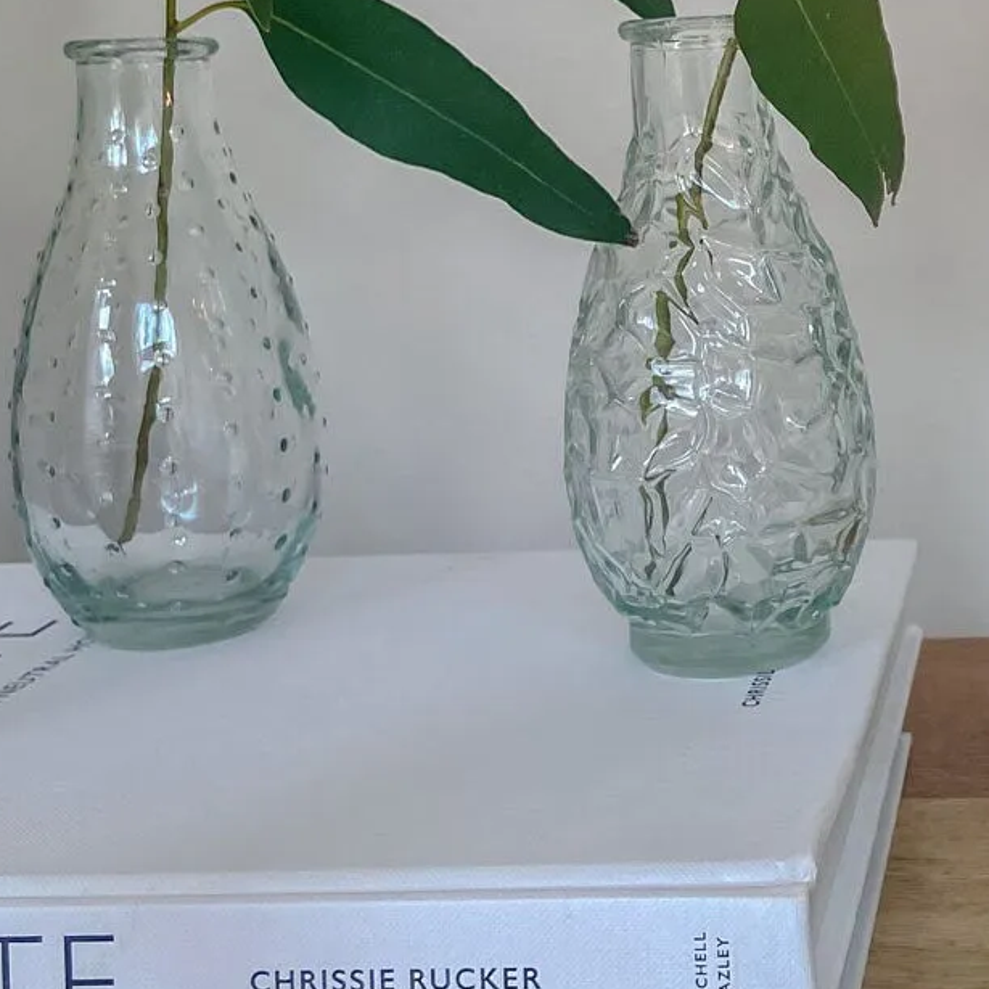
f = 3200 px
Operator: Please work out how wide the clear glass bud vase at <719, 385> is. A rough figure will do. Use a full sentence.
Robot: The breadth of the clear glass bud vase at <719, 385> is about 6 centimetres.
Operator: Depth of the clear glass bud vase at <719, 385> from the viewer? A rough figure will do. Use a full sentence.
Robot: The distance from the camera to the clear glass bud vase at <719, 385> is 61 centimetres.
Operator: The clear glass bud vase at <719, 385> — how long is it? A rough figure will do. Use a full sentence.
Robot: At full length, the clear glass bud vase at <719, 385> measures close to 13 centimetres.
